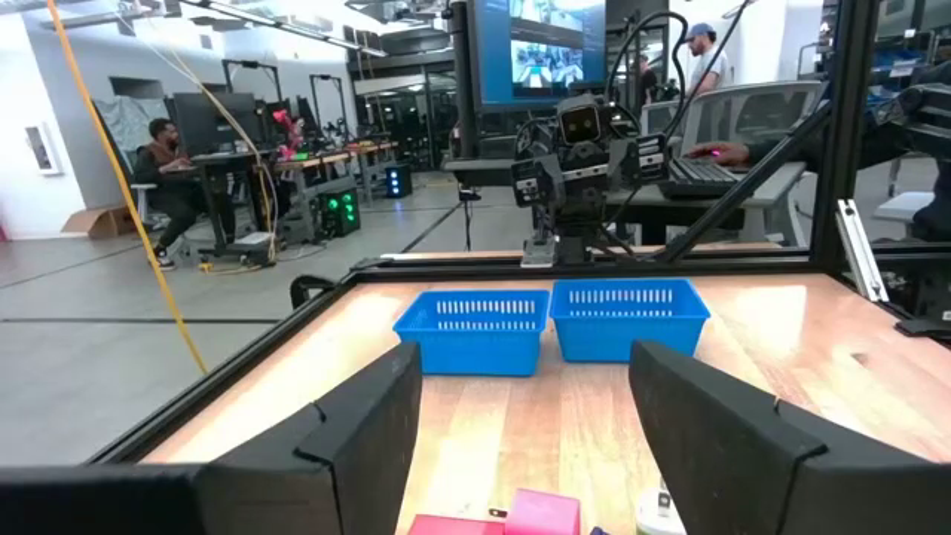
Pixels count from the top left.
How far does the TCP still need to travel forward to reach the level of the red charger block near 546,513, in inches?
4.8 in.
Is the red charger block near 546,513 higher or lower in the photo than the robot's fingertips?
Lower.
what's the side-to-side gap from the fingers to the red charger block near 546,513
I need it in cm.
2.9 cm right.
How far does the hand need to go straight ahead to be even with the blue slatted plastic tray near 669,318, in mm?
313 mm.
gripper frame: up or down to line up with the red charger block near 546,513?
Down.
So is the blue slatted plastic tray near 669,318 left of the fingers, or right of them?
Right.
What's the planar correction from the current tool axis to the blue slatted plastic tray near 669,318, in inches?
6.6 in right, 5.5 in down.
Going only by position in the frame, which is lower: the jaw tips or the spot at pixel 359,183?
The jaw tips.
